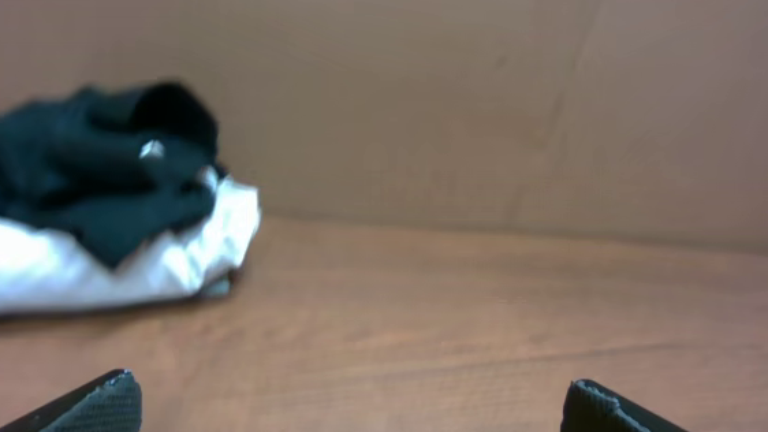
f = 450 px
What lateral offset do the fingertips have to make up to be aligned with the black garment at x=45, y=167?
Left 242 mm.

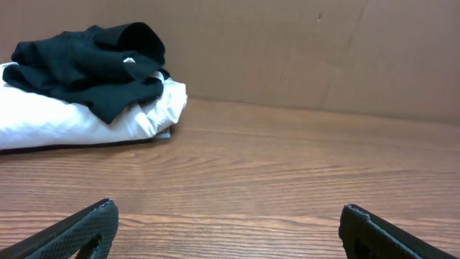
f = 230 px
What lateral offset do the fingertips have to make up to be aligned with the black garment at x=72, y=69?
Left 229 mm.

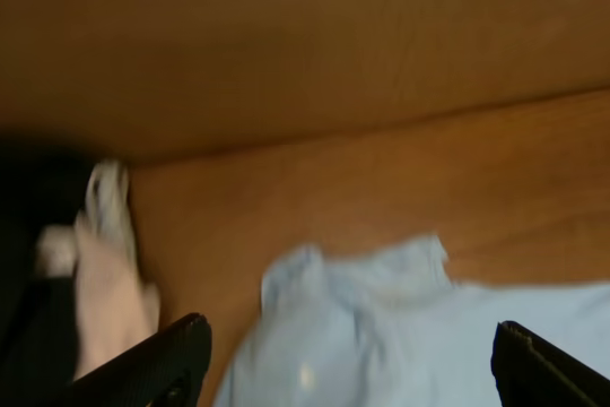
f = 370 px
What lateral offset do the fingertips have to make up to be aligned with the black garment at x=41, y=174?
Left 245 mm.

